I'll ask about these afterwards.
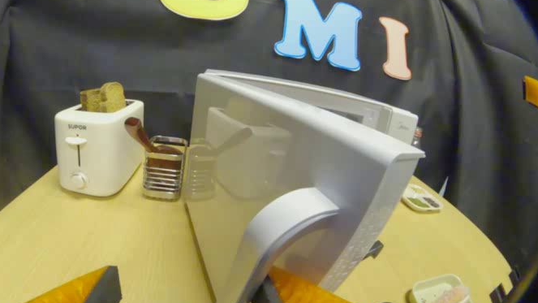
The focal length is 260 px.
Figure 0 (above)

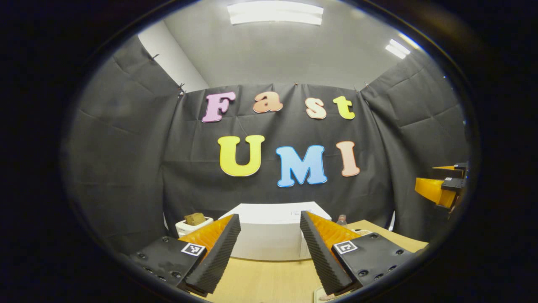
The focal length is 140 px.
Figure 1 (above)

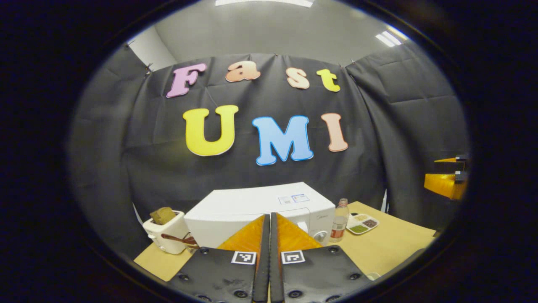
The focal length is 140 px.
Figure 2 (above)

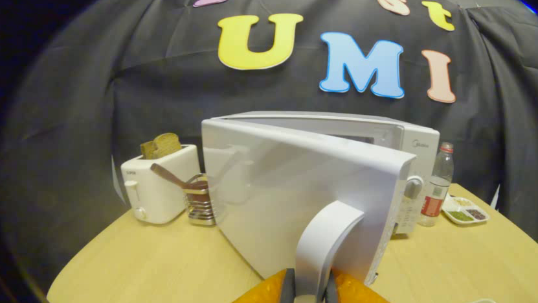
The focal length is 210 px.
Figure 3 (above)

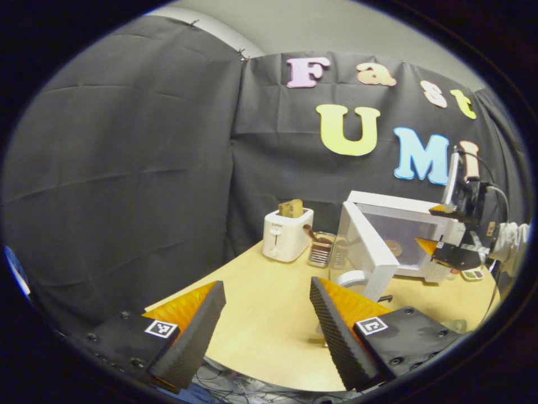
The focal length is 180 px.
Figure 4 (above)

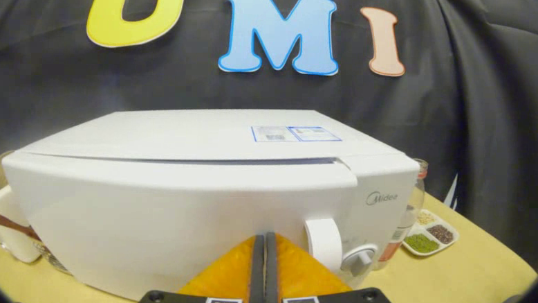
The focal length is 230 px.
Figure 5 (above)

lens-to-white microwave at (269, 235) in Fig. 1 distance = 425 mm
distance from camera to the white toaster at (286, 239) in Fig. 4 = 597 mm
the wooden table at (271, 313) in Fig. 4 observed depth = 360 mm
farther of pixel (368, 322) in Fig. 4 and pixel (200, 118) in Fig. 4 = pixel (200, 118) in Fig. 4
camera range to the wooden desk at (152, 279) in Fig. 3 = 272 mm
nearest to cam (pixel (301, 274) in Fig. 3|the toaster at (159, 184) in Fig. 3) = pixel (301, 274) in Fig. 3
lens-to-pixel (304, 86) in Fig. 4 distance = 872 mm
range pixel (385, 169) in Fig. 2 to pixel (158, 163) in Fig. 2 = 1621 mm
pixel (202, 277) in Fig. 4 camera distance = 892 mm
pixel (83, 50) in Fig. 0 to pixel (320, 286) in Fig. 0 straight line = 860 mm
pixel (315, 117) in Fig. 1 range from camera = 1073 mm
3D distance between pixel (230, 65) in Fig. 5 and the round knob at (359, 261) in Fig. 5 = 585 mm
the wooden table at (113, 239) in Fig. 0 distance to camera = 321 mm
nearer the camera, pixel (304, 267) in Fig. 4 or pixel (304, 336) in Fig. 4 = pixel (304, 336) in Fig. 4
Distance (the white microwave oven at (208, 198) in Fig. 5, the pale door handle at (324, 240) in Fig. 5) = 85 mm
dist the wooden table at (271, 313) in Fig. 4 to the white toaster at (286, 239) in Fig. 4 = 294 mm
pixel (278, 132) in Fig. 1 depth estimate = 1043 mm
